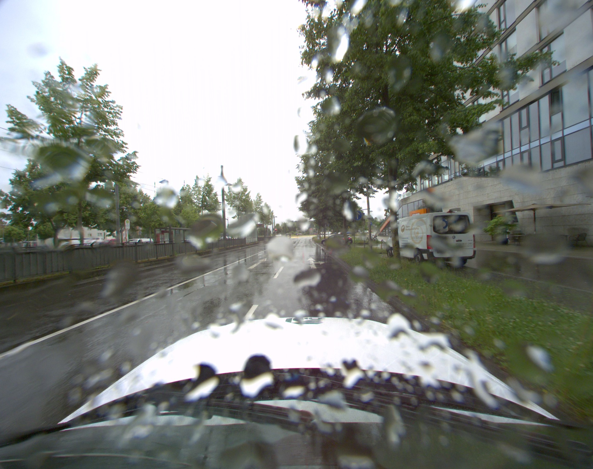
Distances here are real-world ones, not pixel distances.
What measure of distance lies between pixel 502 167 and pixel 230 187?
90.2 ft

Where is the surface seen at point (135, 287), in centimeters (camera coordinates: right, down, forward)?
(-752, 246, 1011)

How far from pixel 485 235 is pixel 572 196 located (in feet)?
26.9

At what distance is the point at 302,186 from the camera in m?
18.7

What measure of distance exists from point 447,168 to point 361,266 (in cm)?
441

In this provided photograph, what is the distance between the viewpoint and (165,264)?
1224cm

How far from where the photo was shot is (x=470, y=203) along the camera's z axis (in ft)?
71.4

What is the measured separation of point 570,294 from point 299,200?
32674 millimetres

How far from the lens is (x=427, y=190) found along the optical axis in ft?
95.4

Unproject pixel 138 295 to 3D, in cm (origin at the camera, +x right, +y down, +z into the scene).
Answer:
(-762, 287, 1044)

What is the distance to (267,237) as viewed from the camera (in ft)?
152

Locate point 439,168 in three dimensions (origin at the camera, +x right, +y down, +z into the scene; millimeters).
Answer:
(4489, -2070, 7177)

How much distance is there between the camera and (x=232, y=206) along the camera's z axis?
1078 inches

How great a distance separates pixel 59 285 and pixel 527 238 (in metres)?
26.0

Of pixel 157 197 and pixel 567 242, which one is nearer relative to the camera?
pixel 567 242

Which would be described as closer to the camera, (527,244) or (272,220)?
(527,244)

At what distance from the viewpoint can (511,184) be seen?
1736 centimetres

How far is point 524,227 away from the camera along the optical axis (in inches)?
651

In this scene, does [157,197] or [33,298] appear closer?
[33,298]

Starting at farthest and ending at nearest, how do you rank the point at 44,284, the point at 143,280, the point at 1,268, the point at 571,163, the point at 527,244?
the point at 527,244 > the point at 571,163 > the point at 143,280 > the point at 44,284 > the point at 1,268

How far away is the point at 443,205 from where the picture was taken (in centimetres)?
2591

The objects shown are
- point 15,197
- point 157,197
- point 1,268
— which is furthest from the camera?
point 157,197

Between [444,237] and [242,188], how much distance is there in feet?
78.8
